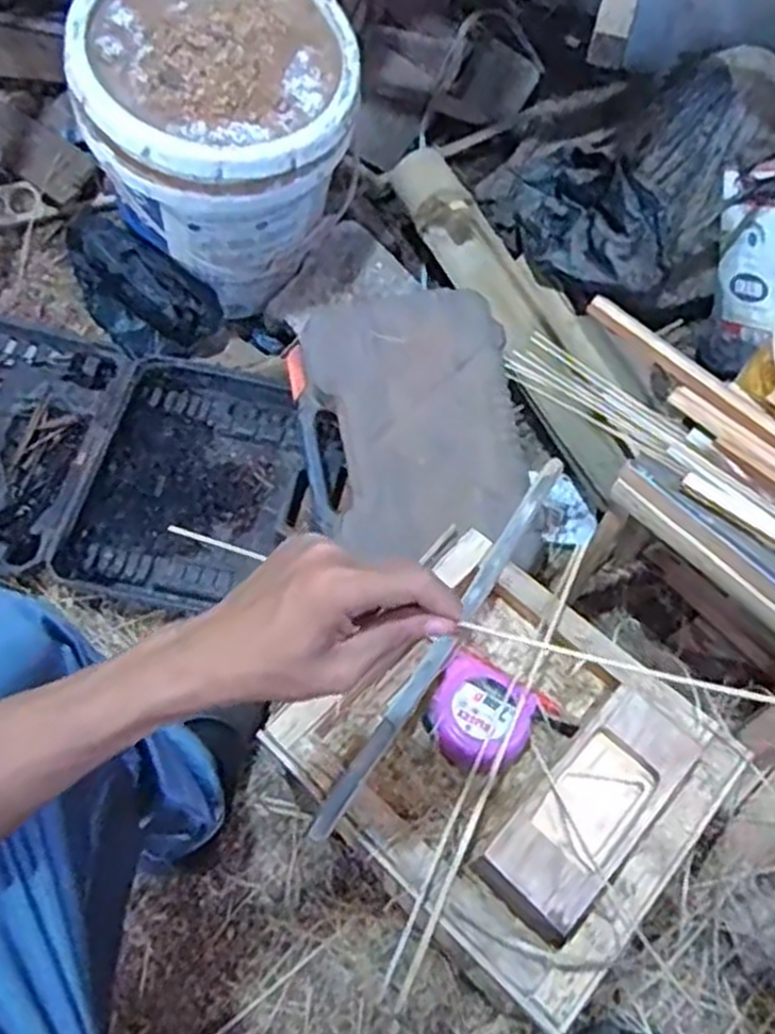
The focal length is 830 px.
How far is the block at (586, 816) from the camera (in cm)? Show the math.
Edge pixels: (670, 719), (511, 911)
True size ≈ 17.7 cm
Apparent size = √((670 − 511)² + (911 − 719)²) = 249 px
Depth = focal length × true size ÷ apparent size = 830 × 17.7 ÷ 249 = 59.0 cm
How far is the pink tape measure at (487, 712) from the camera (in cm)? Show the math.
Edge pixels: (431, 694), (527, 743)
True size ≈ 8.5 cm
Apparent size = √((527 − 431)² + (743 − 694)²) = 108 px
Depth = focal length × true size ÷ apparent size = 830 × 8.5 ÷ 108 = 65.3 cm
